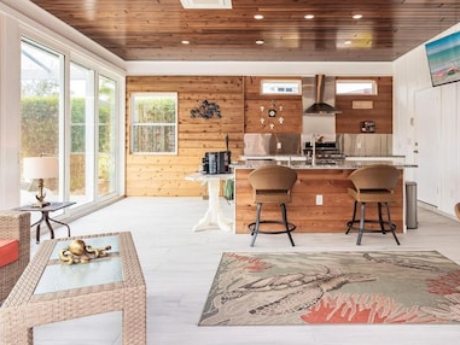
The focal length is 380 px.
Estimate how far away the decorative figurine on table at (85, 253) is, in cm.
224.4
